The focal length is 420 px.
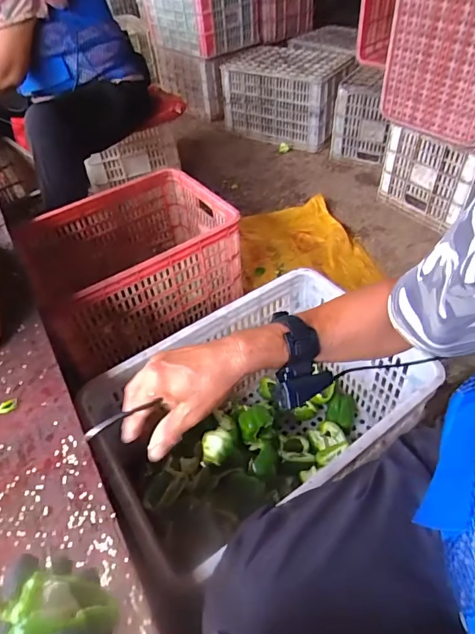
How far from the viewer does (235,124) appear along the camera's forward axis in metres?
1.780

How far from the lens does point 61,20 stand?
109.6 centimetres

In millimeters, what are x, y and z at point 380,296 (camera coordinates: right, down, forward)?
(164, -24, 474)

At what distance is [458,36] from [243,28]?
1.019 metres

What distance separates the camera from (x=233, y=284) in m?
1.103

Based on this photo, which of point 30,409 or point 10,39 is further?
point 10,39

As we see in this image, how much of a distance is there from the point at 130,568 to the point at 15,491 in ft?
0.576

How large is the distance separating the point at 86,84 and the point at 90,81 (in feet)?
0.048

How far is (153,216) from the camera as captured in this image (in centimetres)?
119.3

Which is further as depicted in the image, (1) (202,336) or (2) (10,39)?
(2) (10,39)

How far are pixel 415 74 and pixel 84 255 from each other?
103.7 cm

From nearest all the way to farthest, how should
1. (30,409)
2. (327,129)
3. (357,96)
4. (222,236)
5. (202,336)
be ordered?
(30,409) < (202,336) < (222,236) < (357,96) < (327,129)

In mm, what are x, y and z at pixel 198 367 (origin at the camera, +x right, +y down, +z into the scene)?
(-38, 50, 416)

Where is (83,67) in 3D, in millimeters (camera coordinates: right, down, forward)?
(-439, -713, 1181)

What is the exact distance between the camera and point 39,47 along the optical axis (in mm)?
1129

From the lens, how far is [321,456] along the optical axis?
2.609 feet

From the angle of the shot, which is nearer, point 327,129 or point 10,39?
point 10,39

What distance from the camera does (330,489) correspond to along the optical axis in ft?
1.495

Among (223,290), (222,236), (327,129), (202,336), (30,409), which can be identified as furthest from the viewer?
(327,129)

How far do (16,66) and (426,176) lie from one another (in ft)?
3.933

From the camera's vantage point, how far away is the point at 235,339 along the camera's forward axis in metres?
0.444

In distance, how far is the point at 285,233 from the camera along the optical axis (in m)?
1.331

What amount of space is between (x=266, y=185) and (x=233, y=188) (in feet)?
0.422
